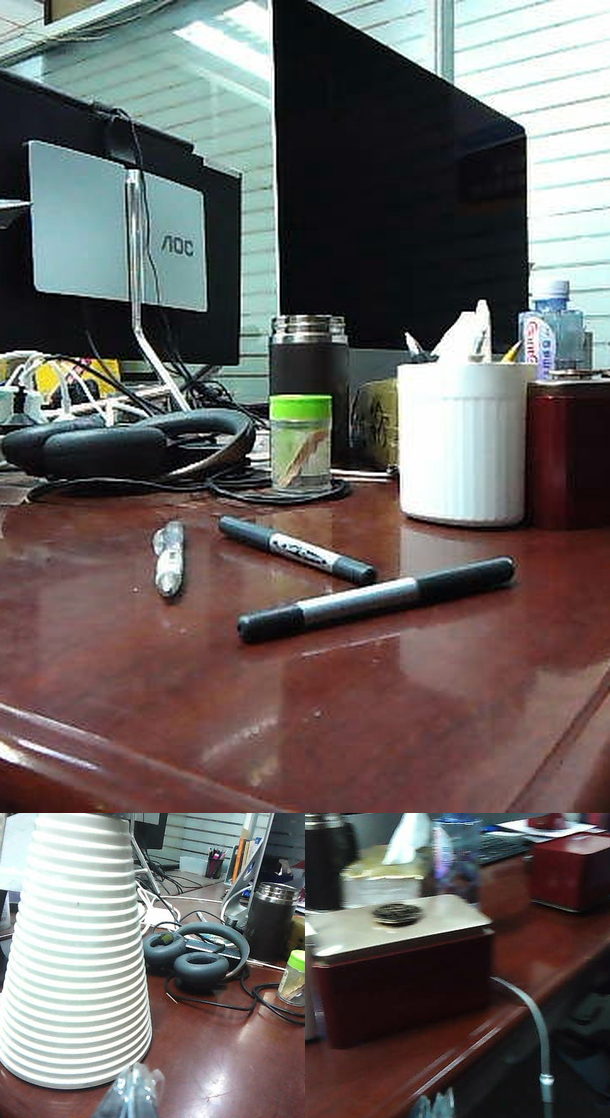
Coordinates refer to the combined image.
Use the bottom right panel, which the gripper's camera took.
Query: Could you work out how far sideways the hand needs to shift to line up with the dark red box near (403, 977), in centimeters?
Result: left: 4.6cm
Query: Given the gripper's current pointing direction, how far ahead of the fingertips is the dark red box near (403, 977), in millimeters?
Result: about 204mm
